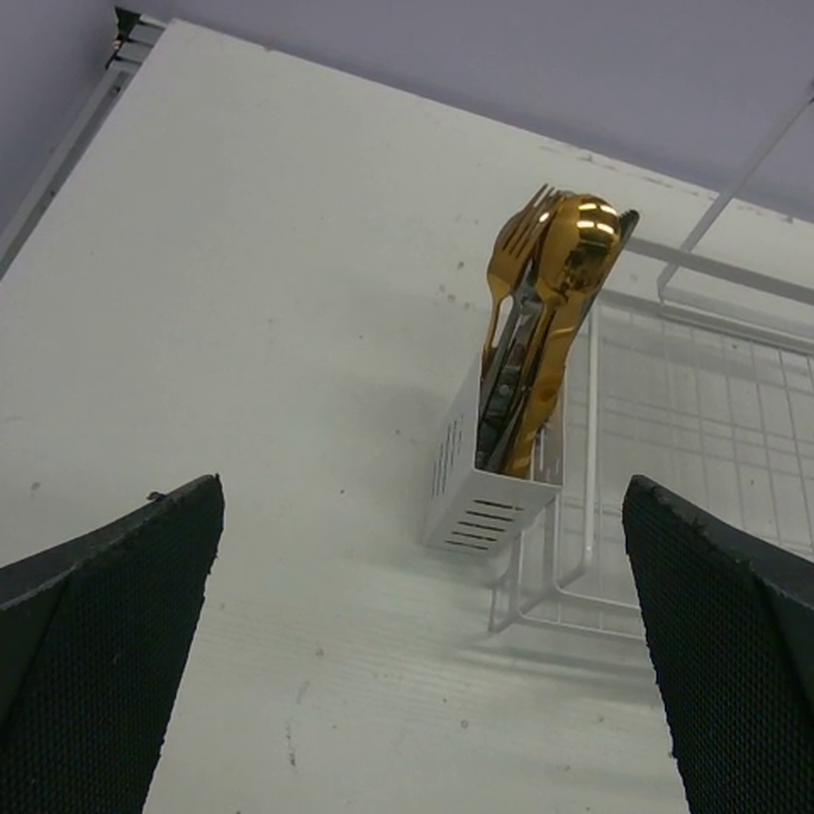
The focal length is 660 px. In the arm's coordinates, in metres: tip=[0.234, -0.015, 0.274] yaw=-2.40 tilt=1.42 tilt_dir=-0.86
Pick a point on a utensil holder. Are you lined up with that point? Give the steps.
Utensil holder: pixel (480, 509)
Where the gripper would land if lowered straight down: (317, 707)
Offset right in the image ≈ 0.073 m
Offset up in the image ≈ 0.095 m
Image right, in the arm's axes = (cos(yaw), sin(yaw)) = (cos(-2.40), sin(-2.40)) = (-0.737, -0.675)
Image up, in the arm's axes = (-sin(yaw), cos(yaw)) = (0.675, -0.737)
Move = offset right × image right + offset up × image up = 0.073 × (-0.737, -0.675) + 0.095 × (0.675, -0.737) = (0.010, -0.119) m
Goal = tip + move = (0.234, -0.015) + (0.010, -0.119) = (0.244, -0.134) m
Distance to move = √(0.010² + (-0.119)²) = 0.119 m
Lined up (within 0.02 m)? 0.119 ≥ 0.02, so no
